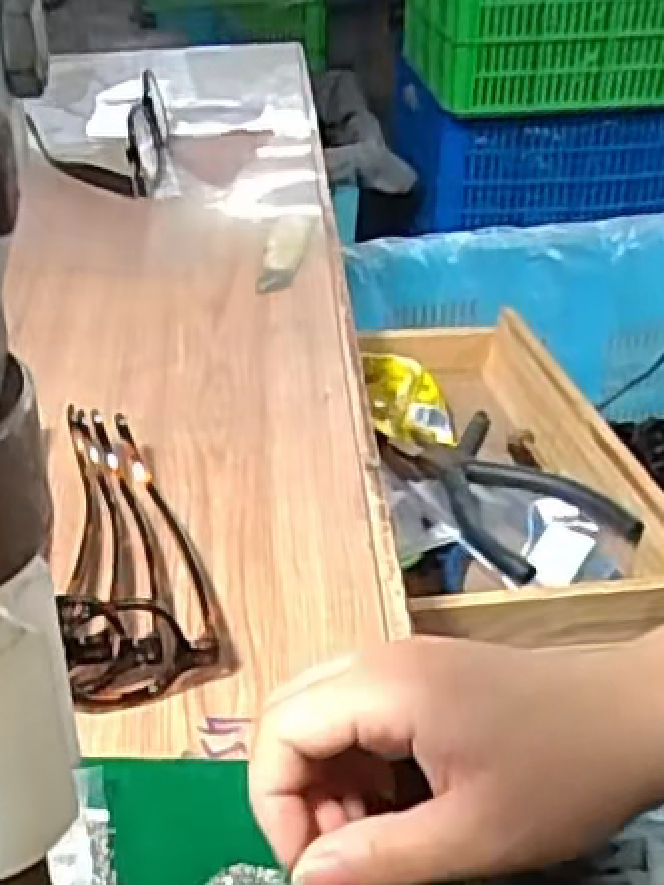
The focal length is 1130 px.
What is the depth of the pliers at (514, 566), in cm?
62.7
